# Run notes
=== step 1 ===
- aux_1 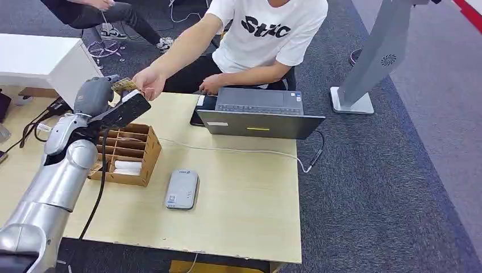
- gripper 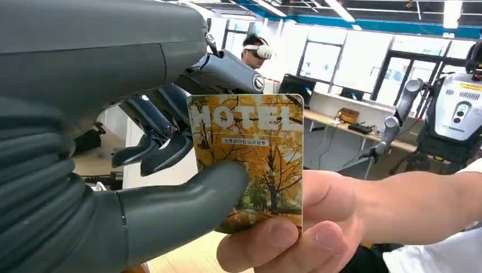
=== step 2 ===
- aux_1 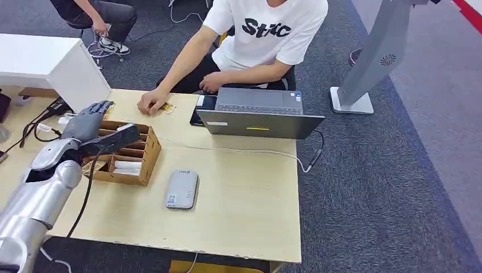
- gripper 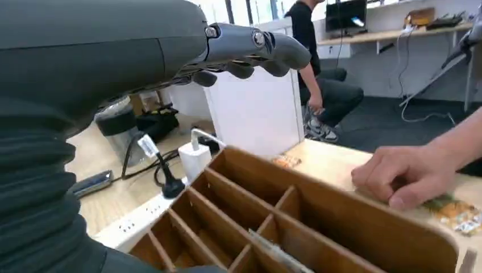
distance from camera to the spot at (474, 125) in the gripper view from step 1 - 4.4 ft
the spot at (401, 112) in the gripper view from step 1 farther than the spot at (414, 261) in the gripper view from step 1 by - 3.2 ft
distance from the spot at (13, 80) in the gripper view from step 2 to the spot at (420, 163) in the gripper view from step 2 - 1.2 ft
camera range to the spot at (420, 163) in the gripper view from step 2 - 1.0 ft
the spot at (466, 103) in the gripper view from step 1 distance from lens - 4.4 ft
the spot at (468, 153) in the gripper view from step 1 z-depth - 4.5 ft
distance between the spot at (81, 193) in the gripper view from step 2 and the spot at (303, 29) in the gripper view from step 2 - 4.9 ft
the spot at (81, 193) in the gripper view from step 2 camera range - 1.6 ft
